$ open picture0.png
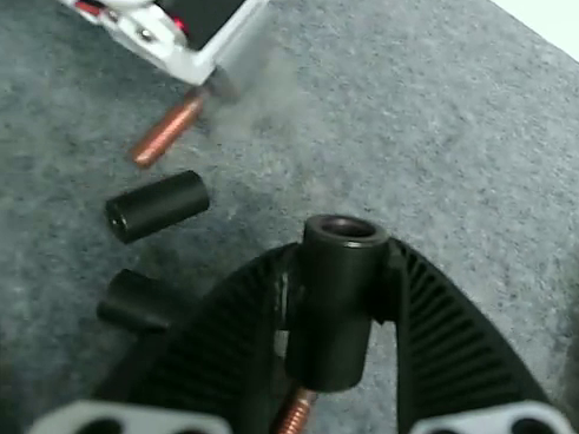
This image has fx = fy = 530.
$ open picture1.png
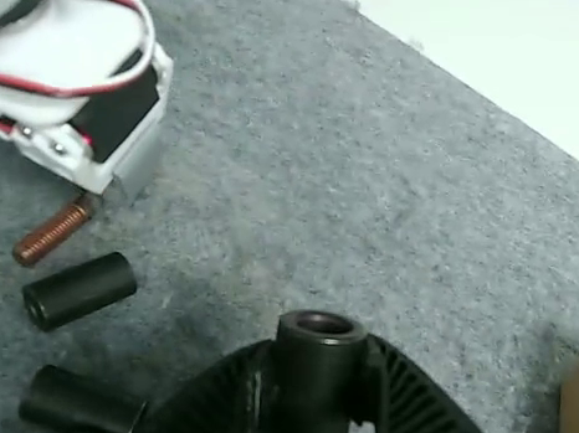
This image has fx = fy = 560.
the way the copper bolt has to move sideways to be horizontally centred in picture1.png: right.
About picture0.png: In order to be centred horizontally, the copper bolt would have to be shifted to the right.
